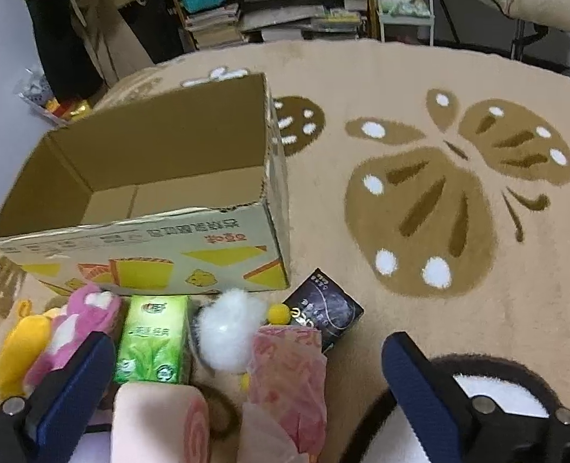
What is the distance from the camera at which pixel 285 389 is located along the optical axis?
0.187 meters

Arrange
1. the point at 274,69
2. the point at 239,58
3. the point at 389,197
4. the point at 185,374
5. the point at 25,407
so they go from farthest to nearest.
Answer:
the point at 239,58 → the point at 274,69 → the point at 389,197 → the point at 185,374 → the point at 25,407

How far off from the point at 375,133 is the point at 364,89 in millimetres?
97

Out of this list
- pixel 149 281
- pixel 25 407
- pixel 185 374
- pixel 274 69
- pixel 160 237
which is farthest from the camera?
pixel 274 69

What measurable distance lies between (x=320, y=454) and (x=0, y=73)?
1.416 m

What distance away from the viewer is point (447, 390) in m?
0.075

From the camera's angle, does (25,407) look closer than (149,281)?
Yes

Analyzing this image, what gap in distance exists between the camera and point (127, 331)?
23.0cm

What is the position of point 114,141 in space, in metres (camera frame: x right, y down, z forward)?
(-0.172, -0.094, 0.300)

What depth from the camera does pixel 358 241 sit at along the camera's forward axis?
28.1 centimetres

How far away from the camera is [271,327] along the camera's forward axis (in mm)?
215

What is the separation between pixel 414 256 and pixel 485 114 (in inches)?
9.46

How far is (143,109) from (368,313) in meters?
0.263

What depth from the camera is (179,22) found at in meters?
1.039

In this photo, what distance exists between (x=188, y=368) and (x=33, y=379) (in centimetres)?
12.0

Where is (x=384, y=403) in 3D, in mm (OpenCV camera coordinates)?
(72, 118, 204)

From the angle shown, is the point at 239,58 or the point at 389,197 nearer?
the point at 389,197

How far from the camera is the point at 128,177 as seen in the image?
1.134 feet

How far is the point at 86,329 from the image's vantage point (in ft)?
0.664

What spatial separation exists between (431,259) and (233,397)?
19.3 centimetres

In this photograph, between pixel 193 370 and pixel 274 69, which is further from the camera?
pixel 274 69

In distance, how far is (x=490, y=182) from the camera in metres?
0.293

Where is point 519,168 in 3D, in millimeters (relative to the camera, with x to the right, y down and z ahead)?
(260, -70, 297)
